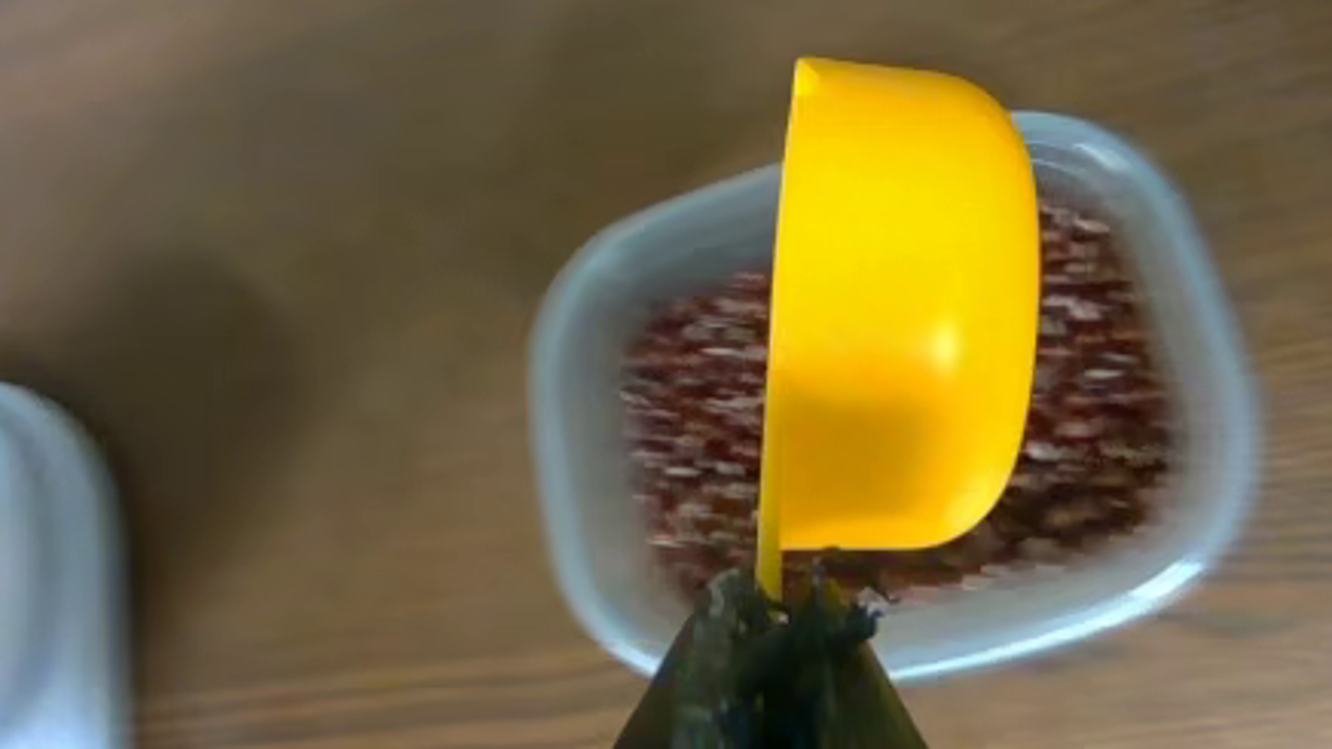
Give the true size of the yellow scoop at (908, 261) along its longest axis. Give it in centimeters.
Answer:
~5.7 cm
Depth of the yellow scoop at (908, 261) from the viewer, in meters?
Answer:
~0.107 m
